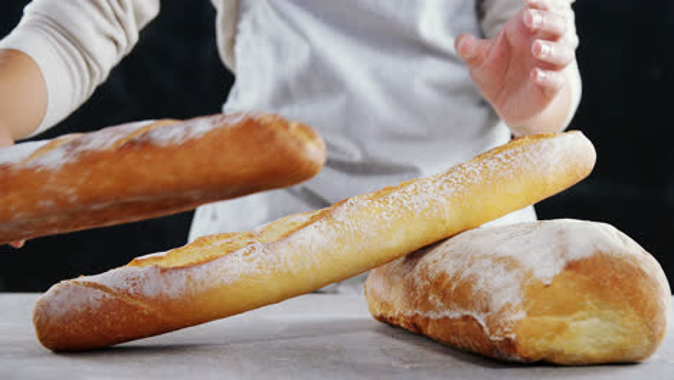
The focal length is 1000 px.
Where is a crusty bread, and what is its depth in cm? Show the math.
Location: (306, 249)
Opposite edges: (38, 336), (591, 154)
Size in the image = √((591 - 38)² + (336 - 154)²) = 582 px
True size ≈ 48.0 cm
Distance from the camera = focal length × true size / size in the image = 1000 × 48.0 / 582 = 82.5 cm
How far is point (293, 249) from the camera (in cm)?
81.9
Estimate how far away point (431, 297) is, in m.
0.849
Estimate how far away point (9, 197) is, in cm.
72.5
